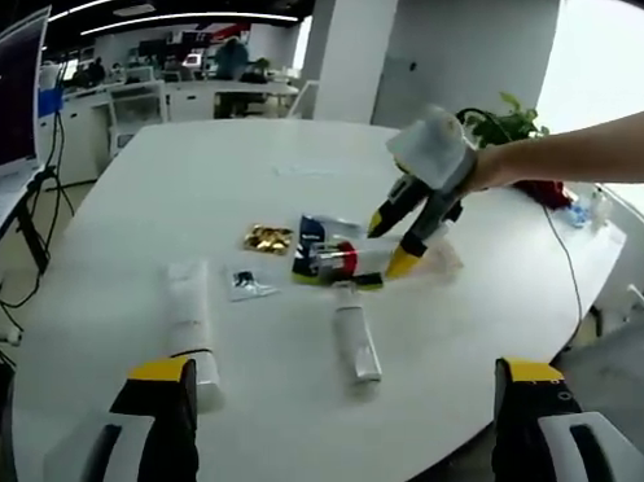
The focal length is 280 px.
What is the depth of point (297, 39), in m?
4.743
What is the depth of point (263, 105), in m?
3.234
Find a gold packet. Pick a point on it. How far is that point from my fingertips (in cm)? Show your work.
Where the fingertips would meet: at (340, 344), depth ≈ 12.4 cm
Gold packet: at (264, 239), depth ≈ 38.5 cm
Ahead = object depth − fingertip depth = 38.5 − 12.4 = 26.1 cm
Right of the fingertips ≈ -11.5 cm
Down from the fingertips ≈ -5.0 cm
Straight-line distance = √(ahead² + right² + down²) = √(26.1² + (-11.5)² + (-5.0)²) = 29.0 cm
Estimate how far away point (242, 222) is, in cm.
40.9
